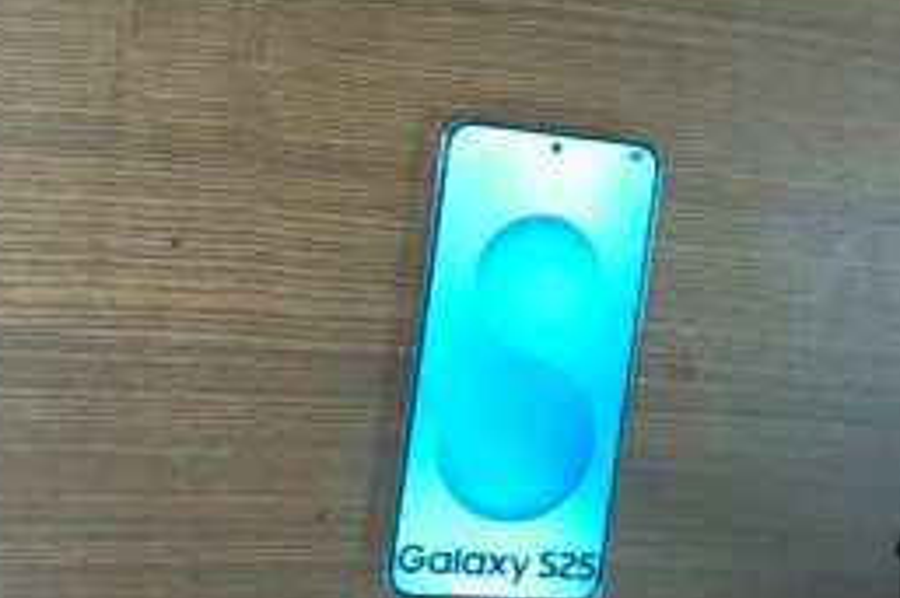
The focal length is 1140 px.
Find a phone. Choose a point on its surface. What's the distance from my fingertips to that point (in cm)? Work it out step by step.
Where the fingertips would meet: pixel (386, 540), depth ~ 9.5 cm
Phone: pixel (548, 194), depth ~ 34.4 cm
Forward = object depth - fingertip depth = 34.4 - 9.5 = 24.9 cm
Right of the fingertips ~ 4.6 cm
Down from the fingertips ~ -1.7 cm
Straight-line distance = sqrt(forward**2 + right**2 + down**2) = sqrt(24.9**2 + 4.6**2 + (-1.7)**2) = 25.4 cm
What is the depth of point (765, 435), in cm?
37.5
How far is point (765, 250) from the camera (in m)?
0.37
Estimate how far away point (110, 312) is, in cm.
32.5
